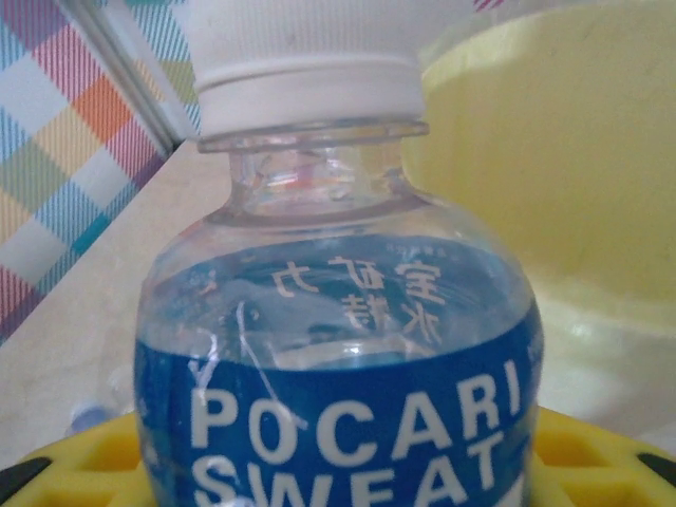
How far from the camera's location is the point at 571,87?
334mm

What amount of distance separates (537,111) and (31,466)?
0.395m

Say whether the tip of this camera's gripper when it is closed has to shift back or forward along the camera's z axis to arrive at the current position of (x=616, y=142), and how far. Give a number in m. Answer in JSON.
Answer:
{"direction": "forward", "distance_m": 0.263}

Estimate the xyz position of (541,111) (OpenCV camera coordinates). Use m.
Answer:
(0.178, -0.122, 0.351)

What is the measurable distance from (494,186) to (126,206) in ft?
2.331

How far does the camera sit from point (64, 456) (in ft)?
0.206

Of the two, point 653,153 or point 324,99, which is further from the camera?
point 653,153

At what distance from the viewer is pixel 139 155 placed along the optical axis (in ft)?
2.722

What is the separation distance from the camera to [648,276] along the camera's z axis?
40.8cm

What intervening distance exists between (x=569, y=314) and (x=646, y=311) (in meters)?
0.070

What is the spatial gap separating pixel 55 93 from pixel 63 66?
4.7 centimetres

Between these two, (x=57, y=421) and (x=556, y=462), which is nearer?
(x=556, y=462)

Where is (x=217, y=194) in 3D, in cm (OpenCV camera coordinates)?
(-20.1, -10.4, 71.7)

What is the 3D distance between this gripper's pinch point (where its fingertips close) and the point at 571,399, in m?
0.394

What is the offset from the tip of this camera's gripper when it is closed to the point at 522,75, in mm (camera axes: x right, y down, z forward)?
(149, -178, 235)

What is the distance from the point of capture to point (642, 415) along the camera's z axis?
0.382 meters

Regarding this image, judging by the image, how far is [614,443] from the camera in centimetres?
6.5

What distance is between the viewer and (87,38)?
26.87 inches

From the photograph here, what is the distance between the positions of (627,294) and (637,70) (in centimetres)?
23.4

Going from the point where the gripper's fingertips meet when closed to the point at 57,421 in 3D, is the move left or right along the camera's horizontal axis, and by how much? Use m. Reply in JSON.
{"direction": "left", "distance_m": 0.350}

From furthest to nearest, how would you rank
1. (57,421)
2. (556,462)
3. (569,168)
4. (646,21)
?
(57,421) > (569,168) > (646,21) > (556,462)

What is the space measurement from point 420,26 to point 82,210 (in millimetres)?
641

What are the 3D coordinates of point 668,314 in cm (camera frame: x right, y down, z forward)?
(33.0, 5.8, 40.4)

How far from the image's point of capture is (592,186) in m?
0.396

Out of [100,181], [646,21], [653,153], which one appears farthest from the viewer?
[100,181]

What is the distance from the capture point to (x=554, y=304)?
18.51 inches

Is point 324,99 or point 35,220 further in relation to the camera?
point 35,220
